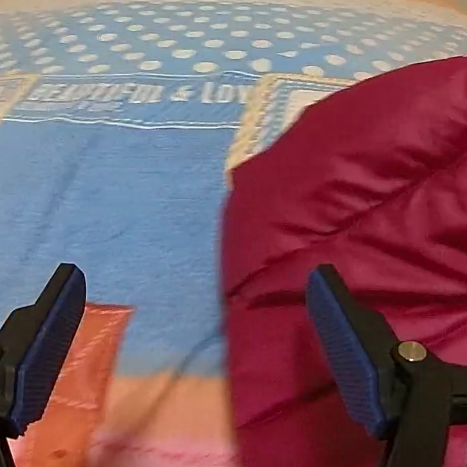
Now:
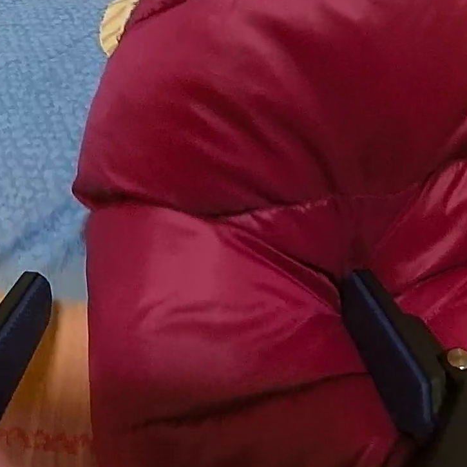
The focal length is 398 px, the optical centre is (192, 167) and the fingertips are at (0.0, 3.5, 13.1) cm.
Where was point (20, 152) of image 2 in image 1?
[192, 281]
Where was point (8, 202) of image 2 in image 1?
[191, 316]
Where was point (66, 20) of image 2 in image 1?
[200, 168]
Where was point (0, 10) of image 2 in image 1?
[141, 156]
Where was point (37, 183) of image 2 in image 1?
[208, 303]
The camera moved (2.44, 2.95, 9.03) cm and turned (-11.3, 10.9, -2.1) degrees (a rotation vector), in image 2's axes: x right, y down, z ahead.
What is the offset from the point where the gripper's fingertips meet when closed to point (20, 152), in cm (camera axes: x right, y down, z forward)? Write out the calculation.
Match in image 1: (192, 281)
Lens distortion: too large to triangulate
Estimated depth ≈ 16.1 cm
Right of the camera ≈ -7.4 cm
Down from the camera ≈ -0.7 cm
Offset = (right, down, depth) - fingertips = (-7.4, -0.7, 16.1) - (0.0, 3.5, 13.1) = (-7.4, -4.2, 3.0) cm
Would closing now pinch that exact spot? no
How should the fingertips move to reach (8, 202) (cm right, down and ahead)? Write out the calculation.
Match in image 1: (191, 316)
Lens distortion: too large to triangulate
Estimated depth ≈ 14.3 cm
Right of the camera ≈ -7.2 cm
Down from the camera ≈ 1.4 cm
Offset = (right, down, depth) - fingertips = (-7.2, 1.4, 14.3) - (0.0, 3.5, 13.1) = (-7.2, -2.1, 1.2) cm
Would closing now pinch that exact spot? no
